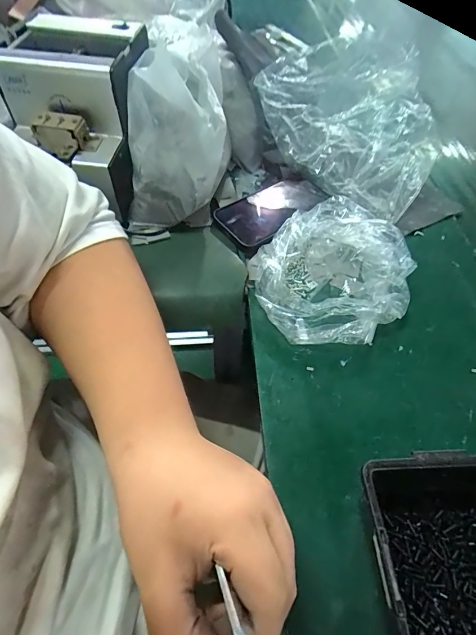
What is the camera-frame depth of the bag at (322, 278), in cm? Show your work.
Edges: (247, 267), (416, 267)
Real size parallel to the image plane ≈ 17.6 cm
Size in pixels = 416 − 247 = 169 px
Focal length ≈ 360 px
Depth = focal length × real size / size in pixels = 360 × 17.6 / 169 = 37.5 cm
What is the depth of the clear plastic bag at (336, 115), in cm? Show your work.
Edges: (335, 36), (394, 224)
Real size parallel to the image plane ≈ 26.1 cm
Size in pixels = √((394 − 335)² + (224 − 36)²) = 197 px
Depth = focal length × real size / size in pixels = 360 × 26.1 / 197 = 47.7 cm
